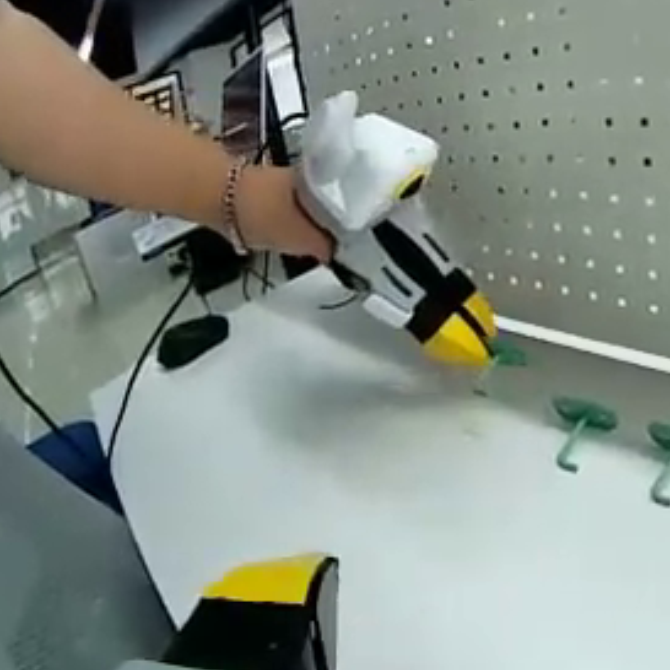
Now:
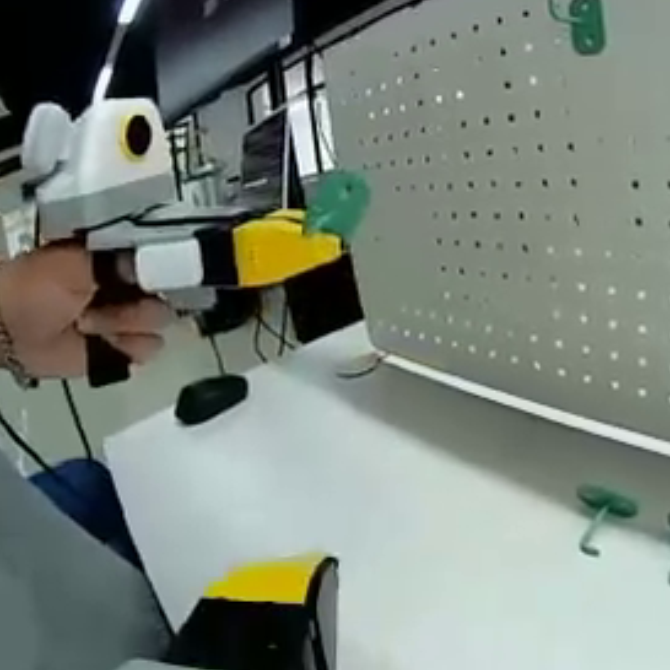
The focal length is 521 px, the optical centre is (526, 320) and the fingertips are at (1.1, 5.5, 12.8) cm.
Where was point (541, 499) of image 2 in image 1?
[517, 414]
